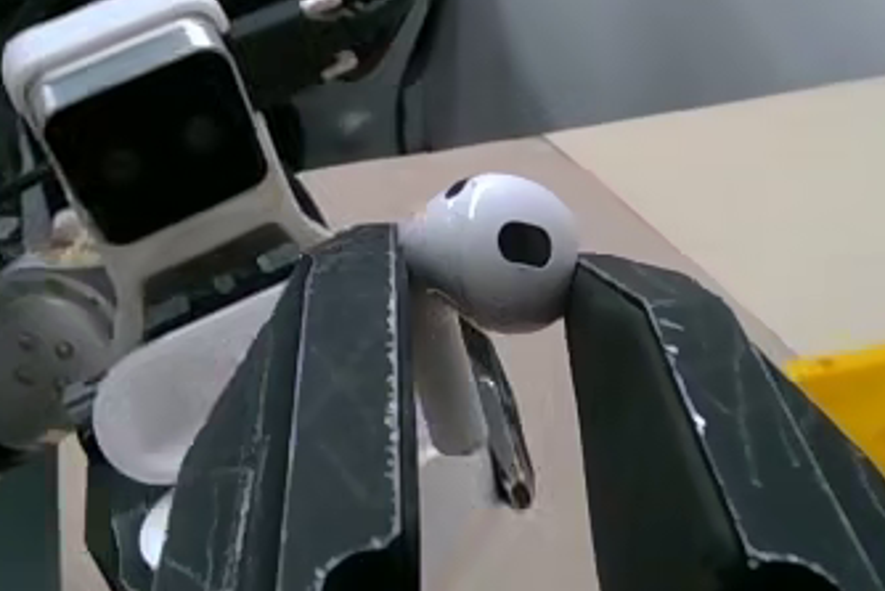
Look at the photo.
> Distance of the earbud @ (494, 245) from the lens? No need to be exact. Reply in plain English.
Looks like 9 cm.
> Would a 3 cm slot accommodate the earbud @ (494, 245) widthwise? Reply YES or NO.
YES
